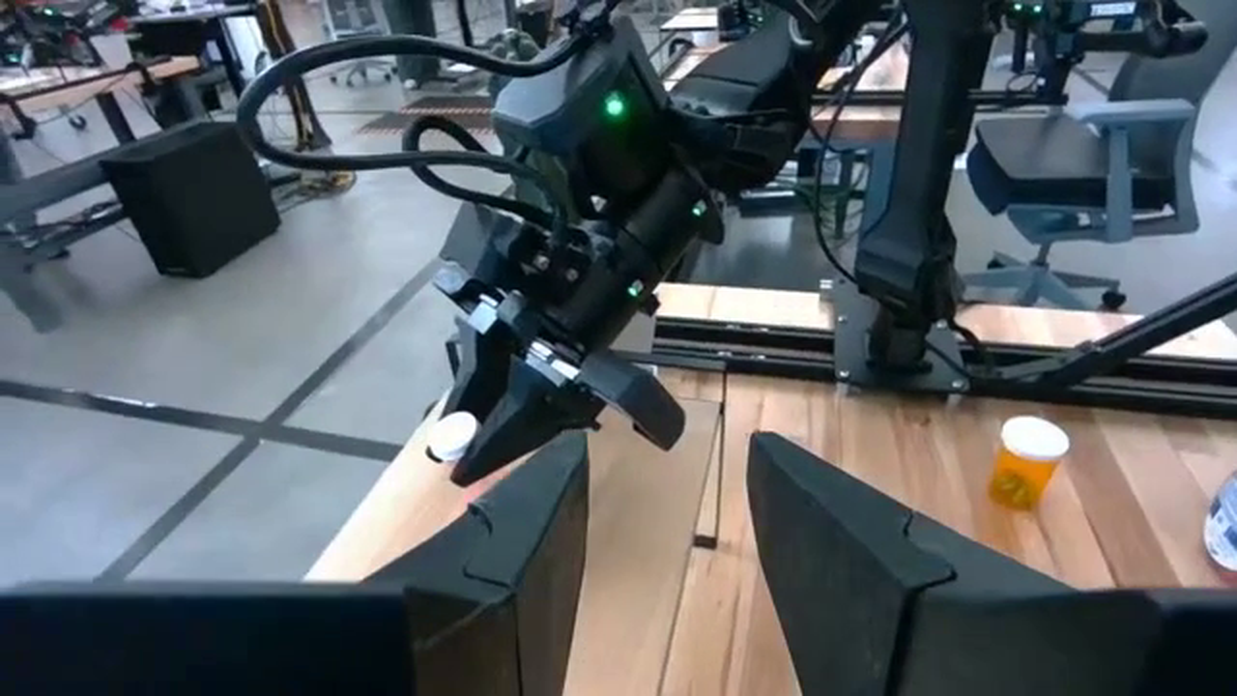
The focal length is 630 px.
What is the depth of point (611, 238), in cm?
30.8
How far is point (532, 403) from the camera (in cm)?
31.4
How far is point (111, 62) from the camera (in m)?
3.140
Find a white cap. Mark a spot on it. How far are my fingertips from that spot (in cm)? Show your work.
Where the fingertips would meet: at (680, 462), depth ≈ 11.0 cm
White cap: at (1033, 437), depth ≈ 49.2 cm
Forward = object depth - fingertip depth = 49.2 - 11.0 = 38.2 cm
Right of the fingertips ≈ 31.6 cm
Down from the fingertips ≈ 4.8 cm
Total distance = √(forward² + right² + down²) = √(38.2² + 31.6² + 4.8²) = 49.8 cm
